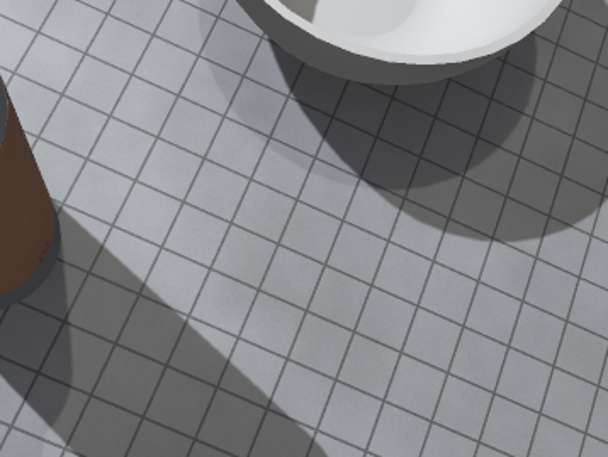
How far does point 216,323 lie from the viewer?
23.0cm

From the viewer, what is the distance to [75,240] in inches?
9.00

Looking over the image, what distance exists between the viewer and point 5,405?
21.0cm

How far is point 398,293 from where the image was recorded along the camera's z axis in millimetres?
245

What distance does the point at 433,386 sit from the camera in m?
0.238

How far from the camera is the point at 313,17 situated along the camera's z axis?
26.6 cm
